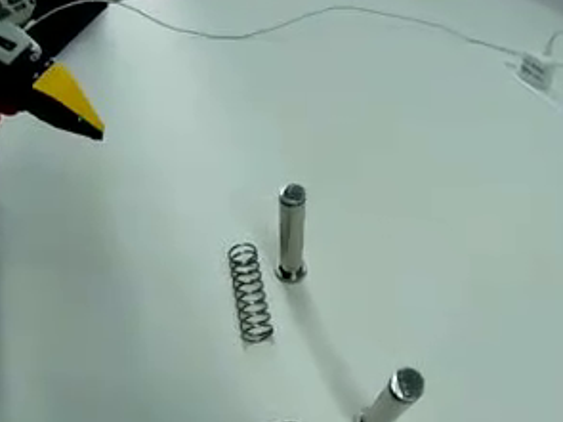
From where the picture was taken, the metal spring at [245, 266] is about 22 cm away.
